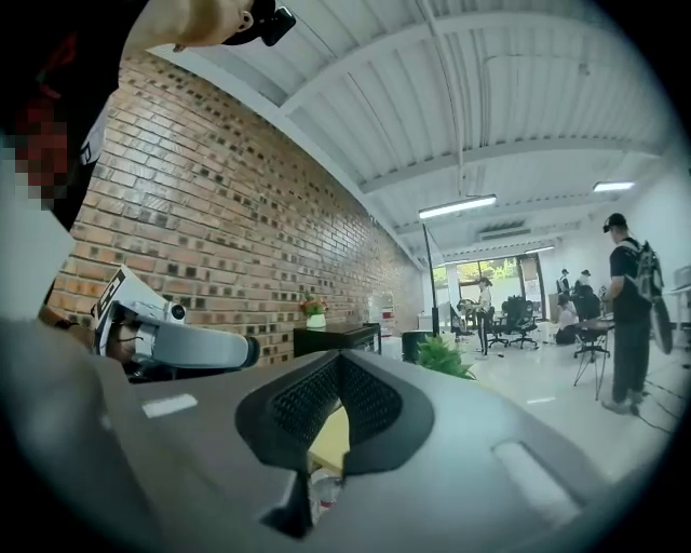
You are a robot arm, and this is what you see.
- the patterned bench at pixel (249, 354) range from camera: No patterned bench in view.
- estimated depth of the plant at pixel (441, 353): 0.48 m.
